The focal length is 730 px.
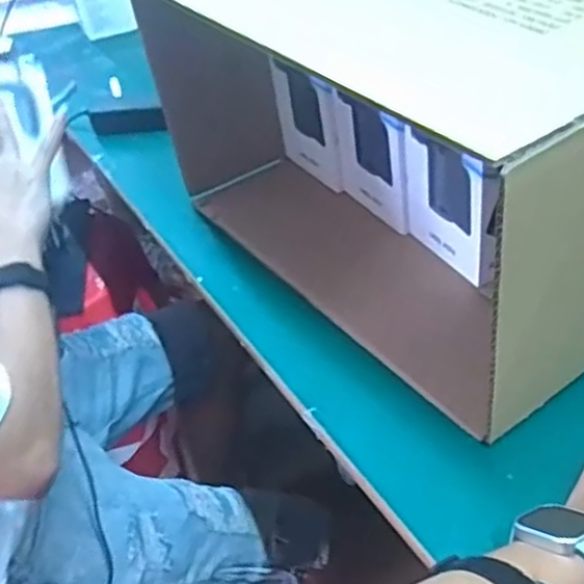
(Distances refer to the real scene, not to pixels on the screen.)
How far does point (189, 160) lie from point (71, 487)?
0.37 meters

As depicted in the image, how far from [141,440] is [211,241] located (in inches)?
22.49

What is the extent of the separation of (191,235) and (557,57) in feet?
1.47

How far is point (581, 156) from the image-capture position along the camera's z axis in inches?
17.05

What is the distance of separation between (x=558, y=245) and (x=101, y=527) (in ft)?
1.81

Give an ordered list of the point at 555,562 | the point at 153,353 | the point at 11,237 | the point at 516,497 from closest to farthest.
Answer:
the point at 555,562
the point at 516,497
the point at 11,237
the point at 153,353

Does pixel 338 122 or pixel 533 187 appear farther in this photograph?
pixel 338 122

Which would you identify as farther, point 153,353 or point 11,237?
point 153,353

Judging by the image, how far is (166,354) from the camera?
100.9cm

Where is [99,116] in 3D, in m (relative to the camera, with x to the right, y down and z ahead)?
(-0.254, -0.231, 1.037)

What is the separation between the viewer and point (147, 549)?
784mm

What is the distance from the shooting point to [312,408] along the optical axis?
0.61m

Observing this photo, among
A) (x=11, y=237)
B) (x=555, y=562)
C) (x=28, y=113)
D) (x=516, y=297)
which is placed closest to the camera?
(x=555, y=562)

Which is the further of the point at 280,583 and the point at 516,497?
the point at 280,583

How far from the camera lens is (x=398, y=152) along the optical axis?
27.76 inches

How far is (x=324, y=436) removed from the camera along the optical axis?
1.943ft

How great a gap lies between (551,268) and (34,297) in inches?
17.95

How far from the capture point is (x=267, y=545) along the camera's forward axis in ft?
2.83

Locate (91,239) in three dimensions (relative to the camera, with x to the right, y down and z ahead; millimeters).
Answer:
(-342, -87, 1319)

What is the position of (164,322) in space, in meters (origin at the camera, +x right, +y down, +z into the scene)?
(-0.172, 0.043, 1.025)

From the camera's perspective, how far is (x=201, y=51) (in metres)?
0.78

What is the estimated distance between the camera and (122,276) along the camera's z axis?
1.33 m

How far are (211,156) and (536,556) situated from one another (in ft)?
1.90
